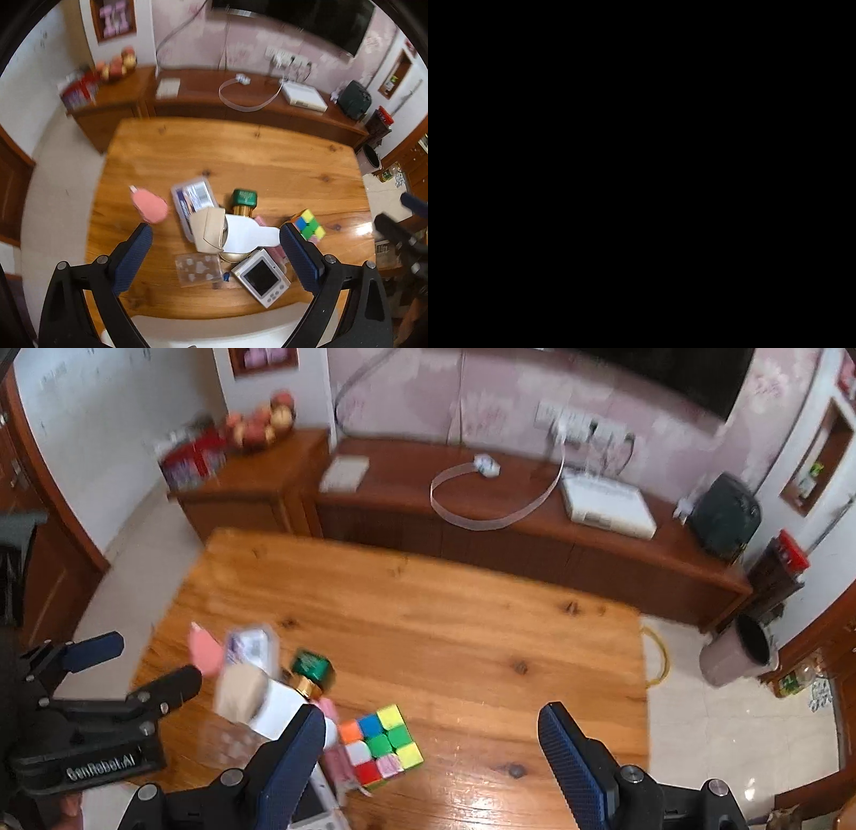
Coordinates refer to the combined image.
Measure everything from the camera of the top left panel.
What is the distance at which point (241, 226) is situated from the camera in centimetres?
20.9

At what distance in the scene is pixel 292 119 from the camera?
887 millimetres

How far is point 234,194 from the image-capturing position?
24.1cm

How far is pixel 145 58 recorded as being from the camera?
744mm

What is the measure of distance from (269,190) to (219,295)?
193 mm

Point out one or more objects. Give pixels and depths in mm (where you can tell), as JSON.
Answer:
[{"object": "colour cube", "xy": [309, 225], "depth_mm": 209}, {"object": "green-capped jar", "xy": [244, 202], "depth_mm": 229}, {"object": "wooden table", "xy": [240, 161], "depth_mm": 299}, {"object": "clear case", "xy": [194, 204]}, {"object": "clear blister sheet", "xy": [198, 269]}, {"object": "tan box", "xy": [208, 233], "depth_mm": 184}]

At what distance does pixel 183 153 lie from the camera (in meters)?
0.294

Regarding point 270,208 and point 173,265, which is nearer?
point 173,265

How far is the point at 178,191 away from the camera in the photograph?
0.758 ft

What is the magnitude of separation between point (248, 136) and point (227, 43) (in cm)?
89.5

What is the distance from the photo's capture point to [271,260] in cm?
19.8

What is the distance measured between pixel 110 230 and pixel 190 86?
871 millimetres

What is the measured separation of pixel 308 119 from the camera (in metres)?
0.872

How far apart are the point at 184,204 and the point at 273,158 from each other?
0.643 feet

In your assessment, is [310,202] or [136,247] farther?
[310,202]

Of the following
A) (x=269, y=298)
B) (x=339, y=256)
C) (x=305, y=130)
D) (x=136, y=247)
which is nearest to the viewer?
(x=136, y=247)

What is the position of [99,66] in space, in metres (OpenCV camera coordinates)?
(-0.638, -0.624, 0.579)

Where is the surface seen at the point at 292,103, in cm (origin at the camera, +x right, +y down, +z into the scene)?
(46.9, -45.9, 83.8)
